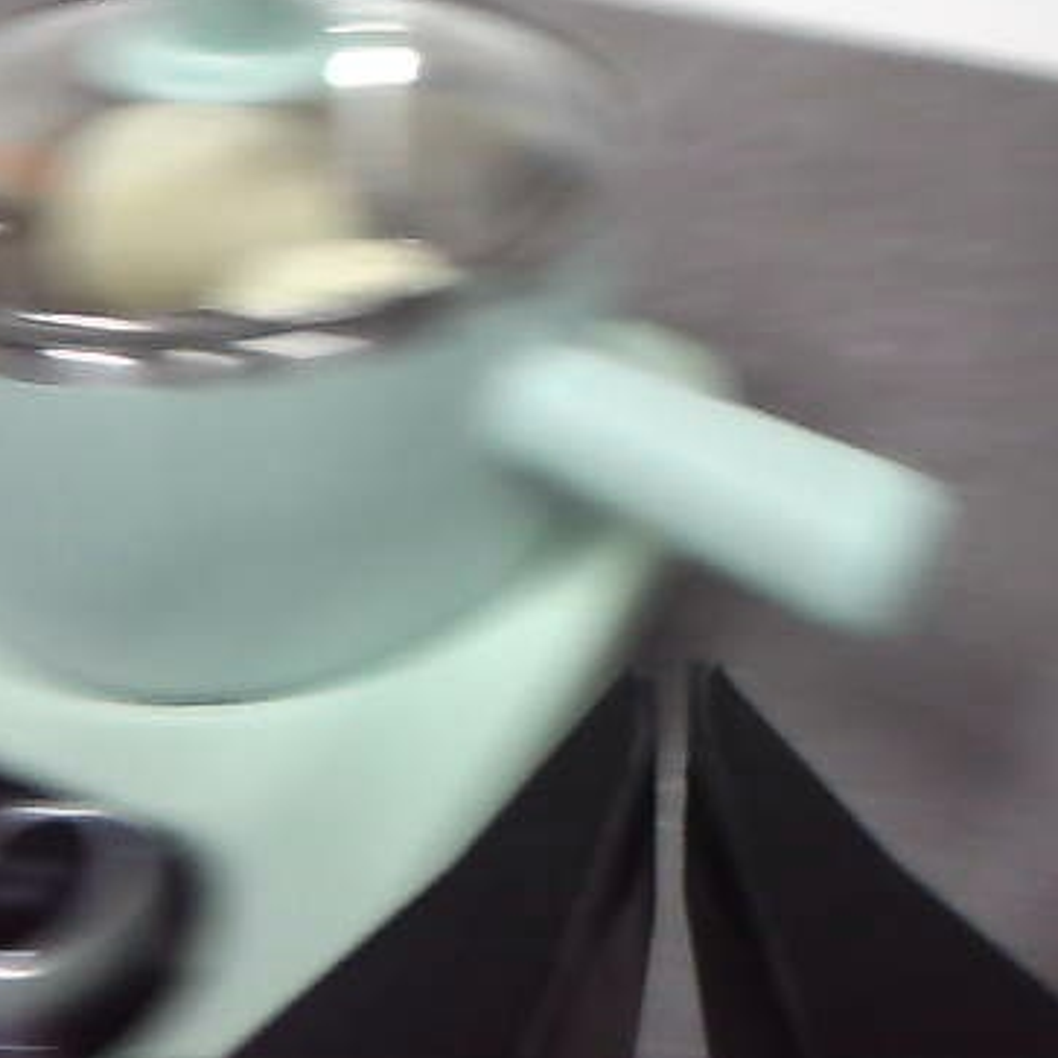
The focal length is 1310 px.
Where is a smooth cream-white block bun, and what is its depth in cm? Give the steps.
Location: (170, 196)
Edge pixels: (42, 206), (359, 206)
Size in pixels = 359 − 42 = 317 px
Real size ≈ 7.1 cm
Depth = focal length × real size ÷ size in pixels = 1310 × 7.1 ÷ 317 = 29.3 cm
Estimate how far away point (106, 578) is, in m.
0.243
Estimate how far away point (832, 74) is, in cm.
66.5
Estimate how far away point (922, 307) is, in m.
0.495
